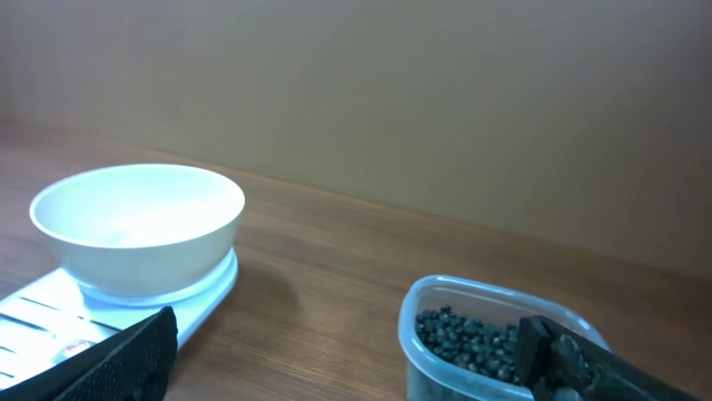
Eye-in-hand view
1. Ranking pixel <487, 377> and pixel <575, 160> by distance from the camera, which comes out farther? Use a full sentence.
From the camera's viewpoint, the farther of pixel <487, 377> and pixel <575, 160> is pixel <575, 160>.
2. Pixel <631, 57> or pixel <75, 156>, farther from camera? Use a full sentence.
Given pixel <631, 57> and pixel <75, 156>, the farther one from the lens is pixel <75, 156>.
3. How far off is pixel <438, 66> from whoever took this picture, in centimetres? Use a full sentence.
Measured from the camera, pixel <438, 66> is 53.5 centimeters away.
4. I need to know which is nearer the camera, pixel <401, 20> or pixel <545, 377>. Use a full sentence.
In this photo, of pixel <401, 20> and pixel <545, 377>, the one closer to the camera is pixel <545, 377>.
